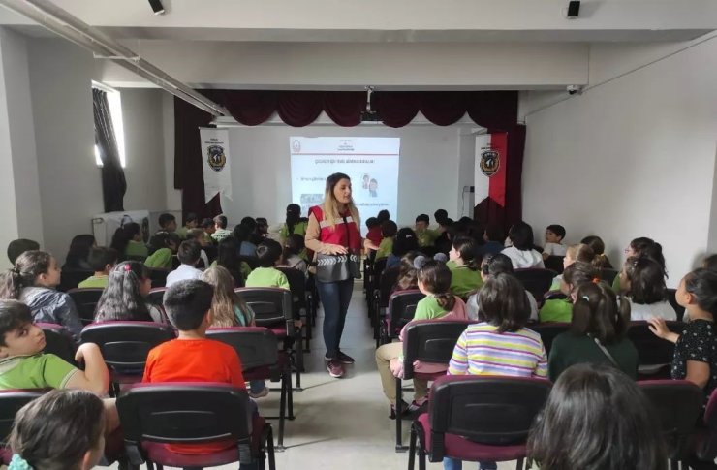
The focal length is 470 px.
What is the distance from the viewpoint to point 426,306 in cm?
249

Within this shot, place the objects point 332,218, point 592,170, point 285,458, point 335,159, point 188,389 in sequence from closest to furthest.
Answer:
point 188,389 → point 285,458 → point 332,218 → point 592,170 → point 335,159

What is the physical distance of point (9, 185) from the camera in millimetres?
3650

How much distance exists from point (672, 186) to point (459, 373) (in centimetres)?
329

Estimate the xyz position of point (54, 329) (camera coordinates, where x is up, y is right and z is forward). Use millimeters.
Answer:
(-417, -1348, 2076)

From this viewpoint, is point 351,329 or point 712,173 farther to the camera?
point 351,329

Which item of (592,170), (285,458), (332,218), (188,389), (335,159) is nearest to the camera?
(188,389)

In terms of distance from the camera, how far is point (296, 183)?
8.80 meters

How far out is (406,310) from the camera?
3.01 m

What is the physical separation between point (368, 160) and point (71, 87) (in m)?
4.90

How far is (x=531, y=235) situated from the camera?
417 centimetres

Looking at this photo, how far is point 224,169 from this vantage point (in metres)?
7.89

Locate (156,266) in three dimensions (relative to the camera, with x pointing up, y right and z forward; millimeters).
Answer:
(-279, -1764, 4086)

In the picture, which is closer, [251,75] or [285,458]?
[285,458]

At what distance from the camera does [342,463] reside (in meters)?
2.35

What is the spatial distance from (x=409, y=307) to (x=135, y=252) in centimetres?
314

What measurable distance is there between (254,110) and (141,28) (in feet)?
12.1

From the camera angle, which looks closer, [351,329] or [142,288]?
[142,288]

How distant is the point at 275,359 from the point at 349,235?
3.98ft

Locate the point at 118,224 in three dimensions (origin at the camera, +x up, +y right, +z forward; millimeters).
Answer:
(132, -2959, 5773)

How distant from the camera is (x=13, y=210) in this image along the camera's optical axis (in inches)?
145

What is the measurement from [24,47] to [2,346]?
3.40 m

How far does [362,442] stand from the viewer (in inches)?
100
